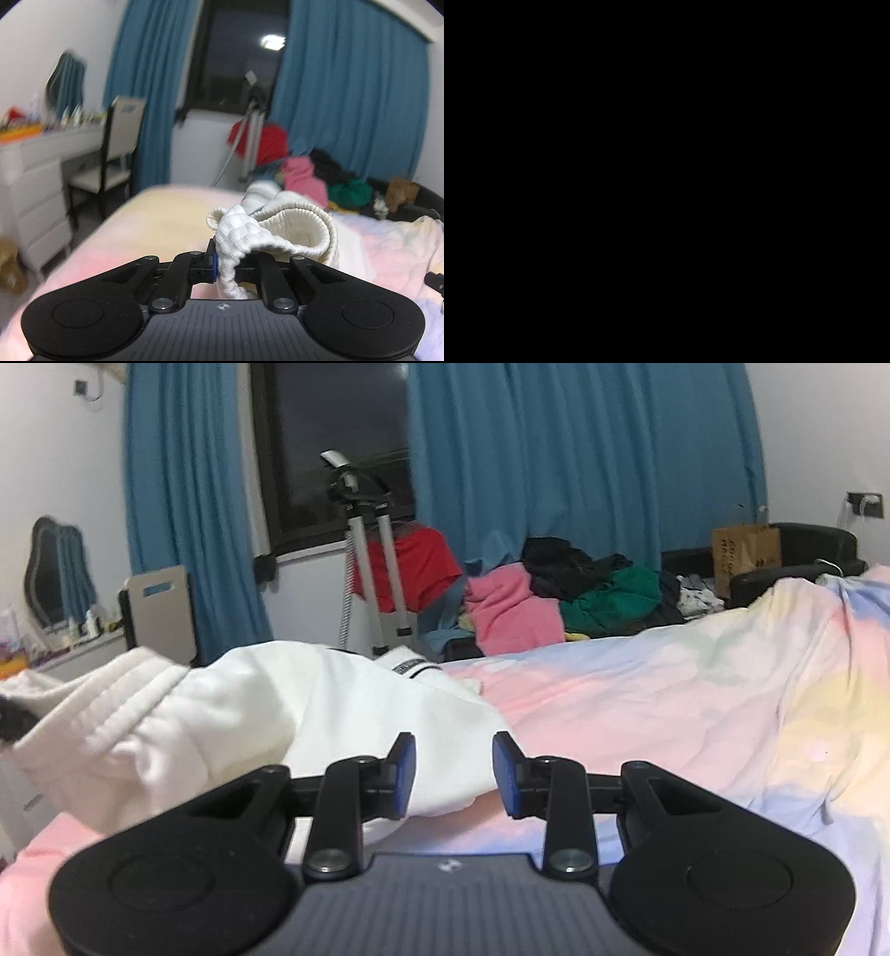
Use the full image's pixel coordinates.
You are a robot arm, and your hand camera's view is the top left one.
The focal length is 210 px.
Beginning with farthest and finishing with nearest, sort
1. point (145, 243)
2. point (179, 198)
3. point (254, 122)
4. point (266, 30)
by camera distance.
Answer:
point (266, 30)
point (254, 122)
point (179, 198)
point (145, 243)

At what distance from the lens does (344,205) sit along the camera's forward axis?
48.48 inches

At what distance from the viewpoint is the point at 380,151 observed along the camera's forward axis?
1.612 meters

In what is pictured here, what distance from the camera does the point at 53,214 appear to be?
3.123 ft

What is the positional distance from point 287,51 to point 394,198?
1.602 metres

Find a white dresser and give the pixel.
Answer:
[36, 189]

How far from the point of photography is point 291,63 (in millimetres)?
1467

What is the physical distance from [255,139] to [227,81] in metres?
0.853

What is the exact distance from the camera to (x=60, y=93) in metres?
1.264

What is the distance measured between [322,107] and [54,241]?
229.6cm

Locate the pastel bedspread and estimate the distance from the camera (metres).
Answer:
[156, 222], 0.493 metres

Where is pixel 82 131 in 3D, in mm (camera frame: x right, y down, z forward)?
(-947, -425, 1116)

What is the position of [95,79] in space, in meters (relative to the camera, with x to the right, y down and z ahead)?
(-1.360, -1.210, 1.642)

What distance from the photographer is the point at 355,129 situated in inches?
63.93

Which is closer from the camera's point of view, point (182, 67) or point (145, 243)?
point (145, 243)

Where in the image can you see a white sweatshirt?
(280, 231)

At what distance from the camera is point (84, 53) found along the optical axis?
1309mm

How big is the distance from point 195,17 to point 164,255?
7.471ft

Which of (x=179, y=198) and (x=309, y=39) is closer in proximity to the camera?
(x=179, y=198)

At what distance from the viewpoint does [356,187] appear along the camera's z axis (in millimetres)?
1298
